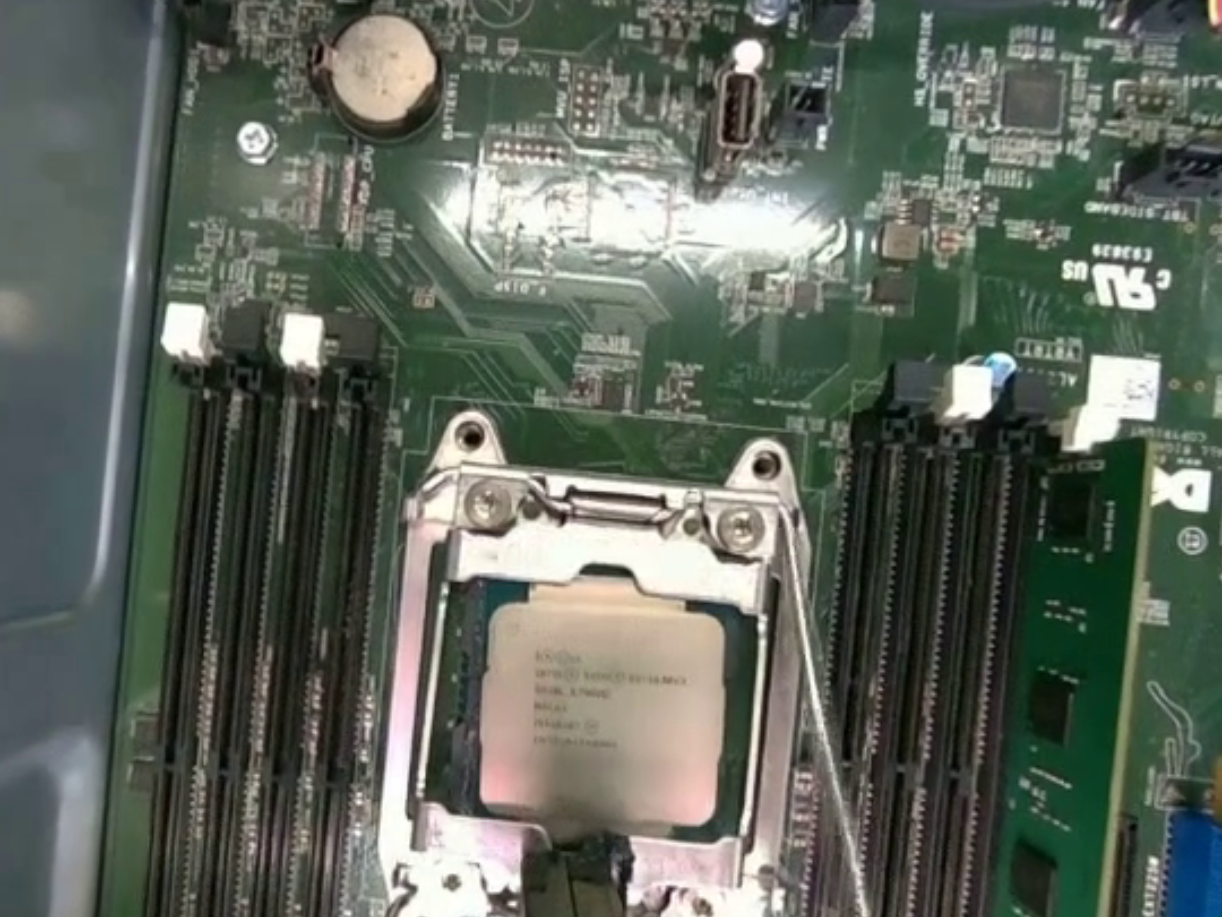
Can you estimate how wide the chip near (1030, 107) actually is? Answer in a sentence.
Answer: To fit around the chip near (1030, 107), the fingers should spread 1.2 centimetres.
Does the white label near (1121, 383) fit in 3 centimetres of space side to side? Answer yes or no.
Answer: yes
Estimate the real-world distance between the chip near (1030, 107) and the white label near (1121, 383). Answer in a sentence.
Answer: The chip near (1030, 107) and the white label near (1121, 383) sit about 5.6 centimetres from each other.
